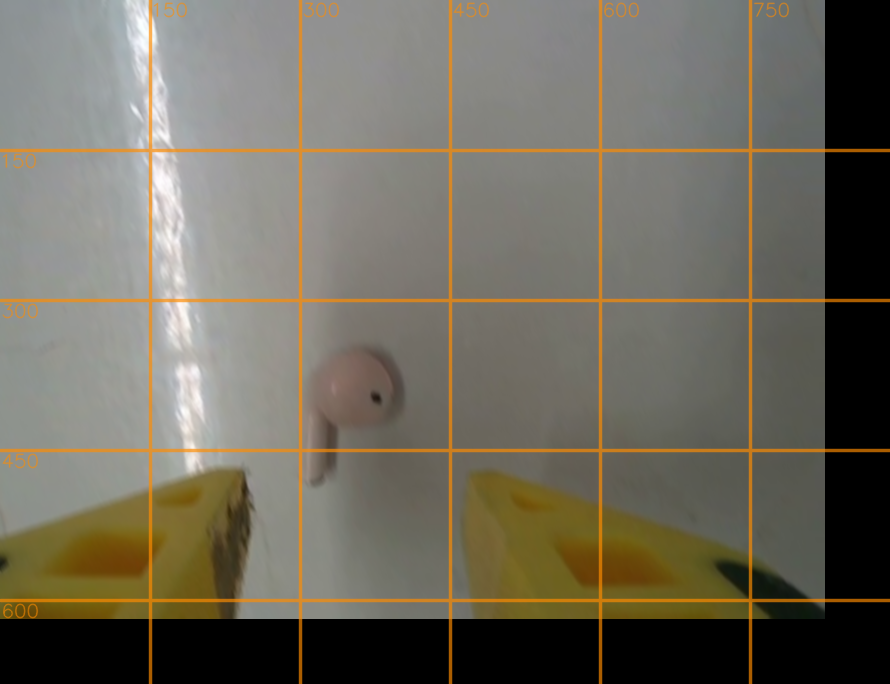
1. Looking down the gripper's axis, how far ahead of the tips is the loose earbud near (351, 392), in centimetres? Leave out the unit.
2.9
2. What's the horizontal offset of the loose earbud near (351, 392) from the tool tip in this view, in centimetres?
left by 0.1
